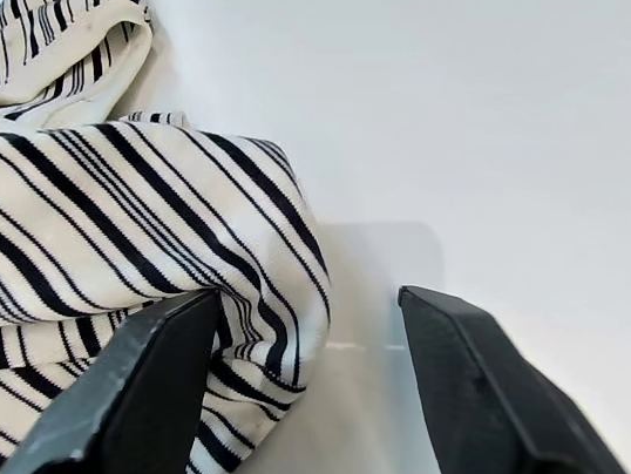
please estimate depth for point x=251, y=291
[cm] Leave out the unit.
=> 9.3
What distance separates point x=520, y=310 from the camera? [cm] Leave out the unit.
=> 9.6
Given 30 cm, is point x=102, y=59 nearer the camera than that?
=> Yes.
